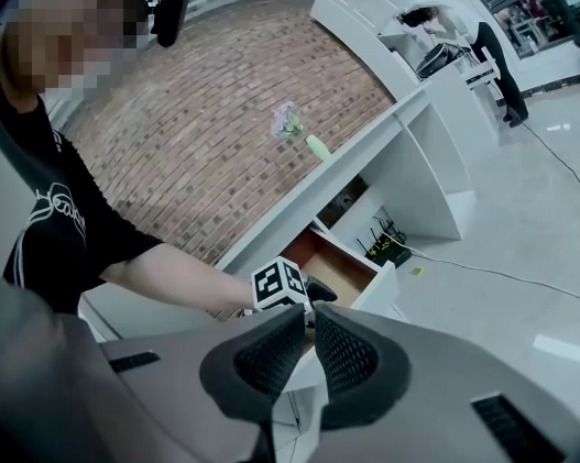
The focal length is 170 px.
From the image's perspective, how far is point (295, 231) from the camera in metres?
0.448

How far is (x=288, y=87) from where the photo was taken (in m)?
0.920

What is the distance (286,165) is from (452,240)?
1078 millimetres

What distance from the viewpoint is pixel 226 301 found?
283 mm

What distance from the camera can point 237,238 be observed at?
97.2 centimetres

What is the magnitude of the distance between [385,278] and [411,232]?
3.142 feet

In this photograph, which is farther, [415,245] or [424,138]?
[415,245]

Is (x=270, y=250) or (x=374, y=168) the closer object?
(x=270, y=250)

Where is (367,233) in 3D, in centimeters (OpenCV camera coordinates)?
(50.4, 1.9, 102.2)

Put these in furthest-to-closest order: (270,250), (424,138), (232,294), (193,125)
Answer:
(193,125), (424,138), (270,250), (232,294)

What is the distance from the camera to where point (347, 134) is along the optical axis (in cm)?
104.1

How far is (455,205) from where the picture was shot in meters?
0.711

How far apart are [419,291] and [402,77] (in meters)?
1.564

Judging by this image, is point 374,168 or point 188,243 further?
point 188,243

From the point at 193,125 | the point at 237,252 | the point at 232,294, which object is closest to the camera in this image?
the point at 232,294

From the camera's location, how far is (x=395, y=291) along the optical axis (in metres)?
0.301

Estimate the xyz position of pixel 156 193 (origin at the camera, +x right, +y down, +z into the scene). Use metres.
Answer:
(-0.798, -0.213, 0.847)

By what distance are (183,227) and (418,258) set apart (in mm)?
1374

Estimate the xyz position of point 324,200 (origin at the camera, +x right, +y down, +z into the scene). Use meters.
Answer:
(0.096, -0.087, 0.459)

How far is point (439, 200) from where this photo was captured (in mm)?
598

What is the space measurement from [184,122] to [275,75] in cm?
69.8

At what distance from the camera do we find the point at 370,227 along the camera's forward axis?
1006mm

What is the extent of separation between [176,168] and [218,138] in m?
0.308
